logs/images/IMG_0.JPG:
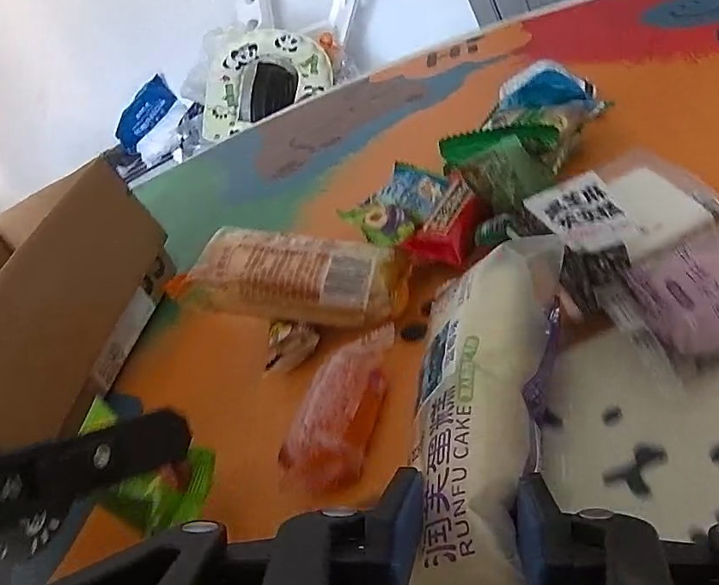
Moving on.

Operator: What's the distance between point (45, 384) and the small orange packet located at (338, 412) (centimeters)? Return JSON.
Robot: {"answer_cm": 18.1}
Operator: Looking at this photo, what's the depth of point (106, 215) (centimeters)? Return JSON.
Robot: {"answer_cm": 37.2}
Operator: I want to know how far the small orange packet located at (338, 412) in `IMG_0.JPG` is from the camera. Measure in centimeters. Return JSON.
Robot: {"answer_cm": 21.8}
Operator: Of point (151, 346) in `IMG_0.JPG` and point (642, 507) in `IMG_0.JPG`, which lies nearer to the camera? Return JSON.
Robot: {"answer": "point (642, 507) in `IMG_0.JPG`"}
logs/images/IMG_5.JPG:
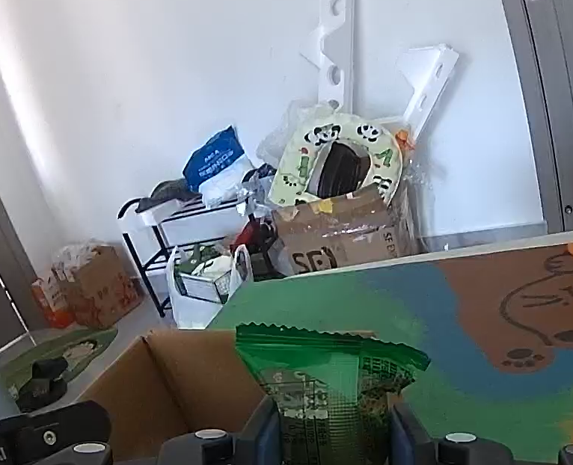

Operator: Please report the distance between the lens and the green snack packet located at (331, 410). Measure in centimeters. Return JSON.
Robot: {"answer_cm": 12.2}
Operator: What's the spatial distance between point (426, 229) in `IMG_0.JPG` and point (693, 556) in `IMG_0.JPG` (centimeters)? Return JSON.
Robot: {"answer_cm": 21.7}
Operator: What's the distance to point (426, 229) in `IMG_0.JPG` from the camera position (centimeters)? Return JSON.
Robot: {"answer_cm": 28.5}
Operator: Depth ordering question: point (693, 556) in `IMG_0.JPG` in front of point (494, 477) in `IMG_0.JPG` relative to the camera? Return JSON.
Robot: {"answer": true}
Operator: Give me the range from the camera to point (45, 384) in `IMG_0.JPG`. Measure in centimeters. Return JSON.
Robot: {"answer_cm": 30.6}
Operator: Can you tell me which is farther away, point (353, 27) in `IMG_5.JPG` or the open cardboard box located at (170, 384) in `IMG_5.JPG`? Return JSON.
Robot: {"answer": "point (353, 27) in `IMG_5.JPG`"}
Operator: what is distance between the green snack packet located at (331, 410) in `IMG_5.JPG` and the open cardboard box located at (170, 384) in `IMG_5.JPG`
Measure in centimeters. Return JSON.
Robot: {"answer_cm": 23.3}
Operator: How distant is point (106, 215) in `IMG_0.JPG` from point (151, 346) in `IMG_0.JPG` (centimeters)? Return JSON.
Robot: {"answer_cm": 8.4}
